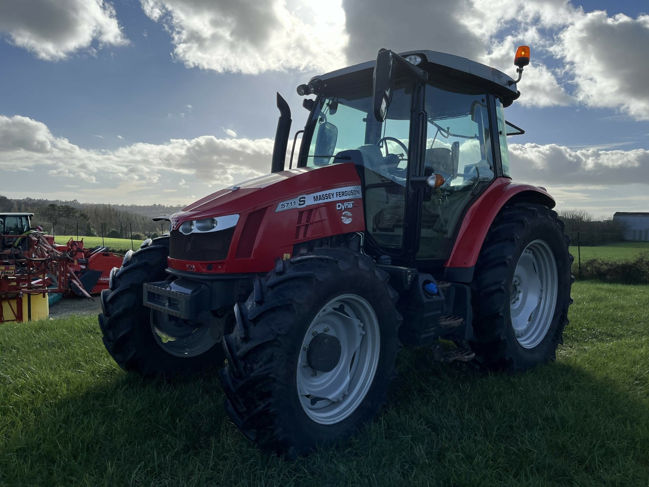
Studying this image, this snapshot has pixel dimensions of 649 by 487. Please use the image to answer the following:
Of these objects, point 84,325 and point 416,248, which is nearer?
point 416,248

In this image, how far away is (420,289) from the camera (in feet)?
9.87

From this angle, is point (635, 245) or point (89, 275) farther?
point (635, 245)

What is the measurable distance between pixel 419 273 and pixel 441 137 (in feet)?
3.67

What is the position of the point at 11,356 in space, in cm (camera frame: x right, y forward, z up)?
(-278, 404, -100)

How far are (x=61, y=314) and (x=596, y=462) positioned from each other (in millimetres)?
13393

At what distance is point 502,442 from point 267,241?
1.77m

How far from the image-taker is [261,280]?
2.41 m

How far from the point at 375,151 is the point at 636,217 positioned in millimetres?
34755

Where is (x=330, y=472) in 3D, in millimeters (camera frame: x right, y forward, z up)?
(29, 2248, -1131)

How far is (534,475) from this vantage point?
2.28 meters

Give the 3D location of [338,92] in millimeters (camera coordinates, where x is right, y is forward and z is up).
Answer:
(113, 3668, 1214)

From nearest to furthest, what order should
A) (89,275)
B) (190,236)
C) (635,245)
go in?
(190,236), (89,275), (635,245)

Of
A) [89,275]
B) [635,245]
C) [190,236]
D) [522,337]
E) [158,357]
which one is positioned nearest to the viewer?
[190,236]

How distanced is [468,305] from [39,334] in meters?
4.56

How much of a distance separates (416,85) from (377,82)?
32.1 inches

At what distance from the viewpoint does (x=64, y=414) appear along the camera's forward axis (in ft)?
9.04

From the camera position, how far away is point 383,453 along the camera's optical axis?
243 centimetres

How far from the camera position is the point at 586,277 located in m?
12.6

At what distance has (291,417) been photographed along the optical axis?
2283 mm

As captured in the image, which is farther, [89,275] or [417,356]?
[89,275]

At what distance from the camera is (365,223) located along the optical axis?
3227 millimetres

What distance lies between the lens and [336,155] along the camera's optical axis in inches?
135
